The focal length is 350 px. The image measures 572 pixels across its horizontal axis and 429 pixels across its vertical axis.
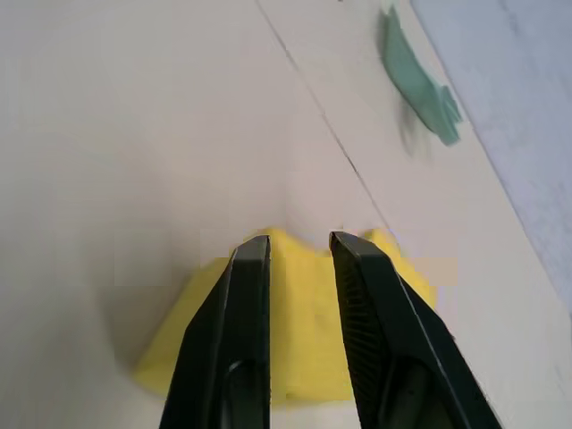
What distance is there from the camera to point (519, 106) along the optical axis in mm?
555

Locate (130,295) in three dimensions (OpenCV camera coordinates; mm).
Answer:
(-53, 29, 124)

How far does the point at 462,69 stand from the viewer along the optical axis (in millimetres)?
563

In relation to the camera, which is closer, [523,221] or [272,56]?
[272,56]

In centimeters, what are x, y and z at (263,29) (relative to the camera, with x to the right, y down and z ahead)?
(-1.2, -12.9, 24.5)

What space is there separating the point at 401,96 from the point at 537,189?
0.39 m

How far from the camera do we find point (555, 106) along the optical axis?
534 millimetres

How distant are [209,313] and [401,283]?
0.04 metres

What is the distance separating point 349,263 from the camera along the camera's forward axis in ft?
0.27

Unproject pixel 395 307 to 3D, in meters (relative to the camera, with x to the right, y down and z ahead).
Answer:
(0.021, 0.017, 0.064)

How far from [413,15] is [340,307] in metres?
0.57

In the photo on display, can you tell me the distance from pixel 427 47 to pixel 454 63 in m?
0.06

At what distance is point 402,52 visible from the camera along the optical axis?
335 mm

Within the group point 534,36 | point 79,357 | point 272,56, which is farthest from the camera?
point 534,36

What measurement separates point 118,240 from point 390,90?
0.32 m

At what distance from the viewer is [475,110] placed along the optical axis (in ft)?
1.92

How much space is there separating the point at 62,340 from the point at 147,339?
0.03 meters

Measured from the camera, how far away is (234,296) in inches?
2.65

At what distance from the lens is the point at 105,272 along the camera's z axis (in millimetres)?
122

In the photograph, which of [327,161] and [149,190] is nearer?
[149,190]

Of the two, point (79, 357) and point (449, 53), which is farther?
point (449, 53)

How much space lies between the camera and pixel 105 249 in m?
0.12

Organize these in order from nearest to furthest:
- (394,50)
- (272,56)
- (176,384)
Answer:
1. (176,384)
2. (272,56)
3. (394,50)
